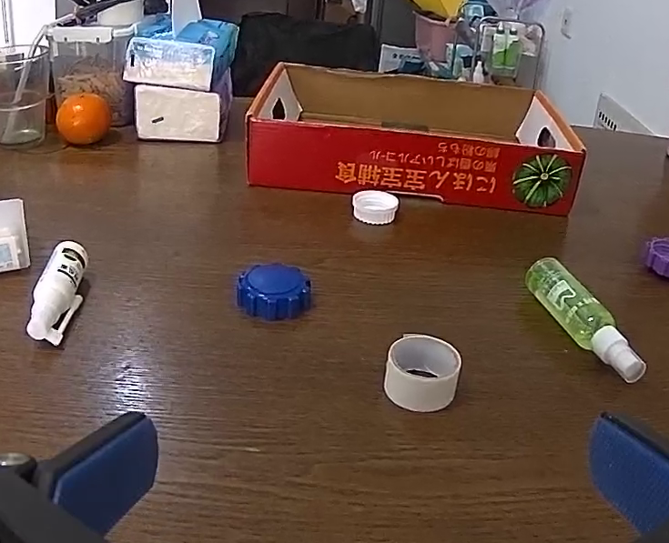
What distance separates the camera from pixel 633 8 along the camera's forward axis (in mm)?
1577

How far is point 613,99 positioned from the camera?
170.9cm

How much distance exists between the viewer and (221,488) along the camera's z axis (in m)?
0.339

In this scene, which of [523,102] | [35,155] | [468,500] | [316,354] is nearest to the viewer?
[468,500]

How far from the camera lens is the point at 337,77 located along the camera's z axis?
0.821 m

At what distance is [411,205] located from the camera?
0.646m

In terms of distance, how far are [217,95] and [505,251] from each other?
359 millimetres

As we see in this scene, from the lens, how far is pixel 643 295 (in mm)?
533

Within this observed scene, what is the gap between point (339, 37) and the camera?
1.956m

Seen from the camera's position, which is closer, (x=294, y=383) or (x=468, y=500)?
(x=468, y=500)

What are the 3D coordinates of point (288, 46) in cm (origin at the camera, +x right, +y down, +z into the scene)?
(-14.4, -68.3, 200.0)

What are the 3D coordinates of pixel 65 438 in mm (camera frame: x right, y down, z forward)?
(-152, 94, 355)

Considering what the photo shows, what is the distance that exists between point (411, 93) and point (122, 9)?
37.0 centimetres

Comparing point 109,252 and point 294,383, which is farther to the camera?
point 109,252

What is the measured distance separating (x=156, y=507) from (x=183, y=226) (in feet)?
0.996

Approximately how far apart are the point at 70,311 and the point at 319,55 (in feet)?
5.493

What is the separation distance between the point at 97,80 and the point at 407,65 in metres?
2.485

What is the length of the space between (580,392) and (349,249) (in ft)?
0.752

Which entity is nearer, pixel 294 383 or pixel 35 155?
pixel 294 383

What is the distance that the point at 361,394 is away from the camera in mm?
411

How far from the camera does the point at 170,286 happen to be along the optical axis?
50.0cm

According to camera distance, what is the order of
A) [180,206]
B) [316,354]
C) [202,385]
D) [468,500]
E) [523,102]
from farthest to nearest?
[523,102]
[180,206]
[316,354]
[202,385]
[468,500]

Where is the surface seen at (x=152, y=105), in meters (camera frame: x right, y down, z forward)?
(-0.205, -0.183, 0.728)
